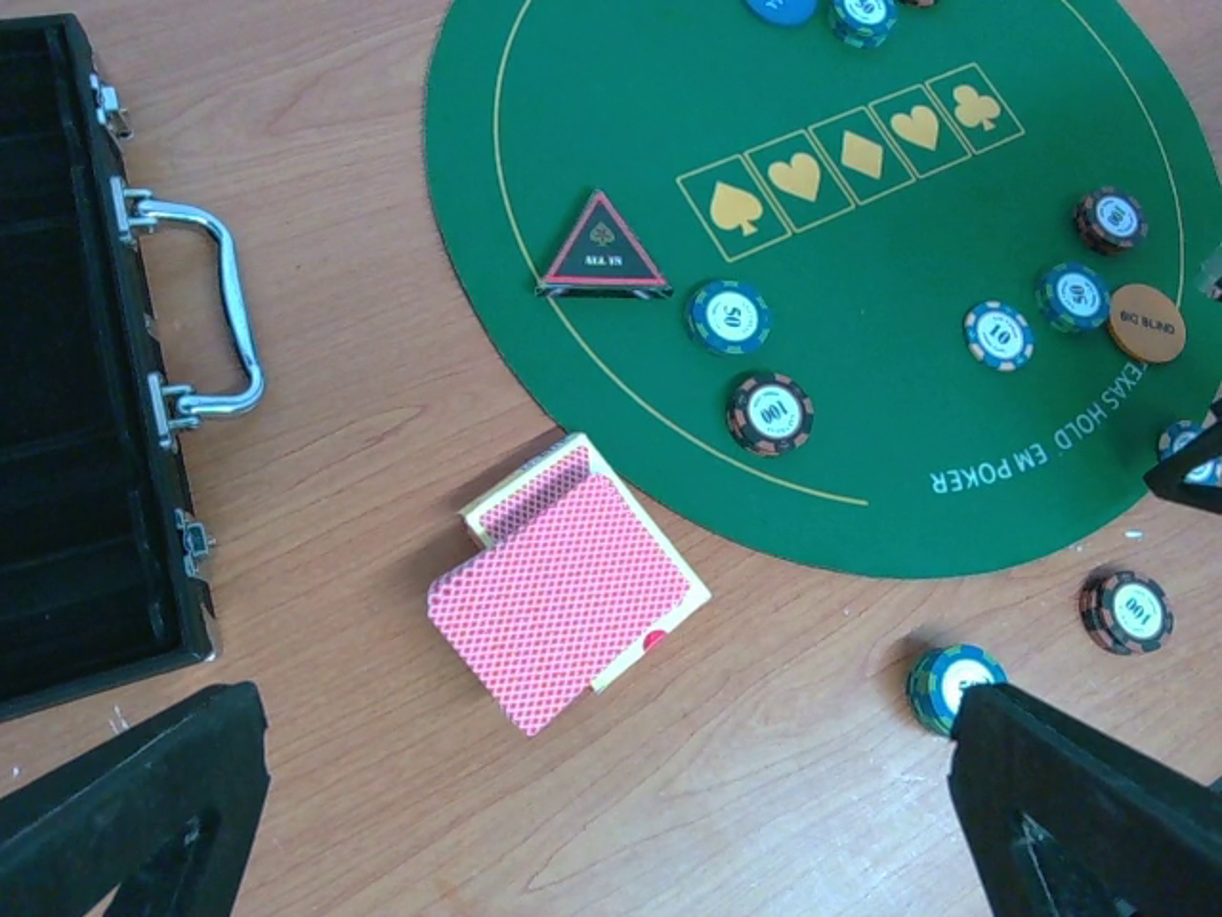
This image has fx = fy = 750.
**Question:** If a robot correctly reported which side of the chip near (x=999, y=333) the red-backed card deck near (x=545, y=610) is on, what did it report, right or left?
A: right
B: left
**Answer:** B: left

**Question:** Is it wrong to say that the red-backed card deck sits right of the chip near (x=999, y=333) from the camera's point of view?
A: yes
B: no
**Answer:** A: yes

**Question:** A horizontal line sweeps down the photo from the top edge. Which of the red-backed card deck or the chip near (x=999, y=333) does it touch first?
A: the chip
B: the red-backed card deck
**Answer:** A: the chip

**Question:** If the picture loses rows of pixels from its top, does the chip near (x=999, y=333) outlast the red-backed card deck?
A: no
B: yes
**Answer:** A: no

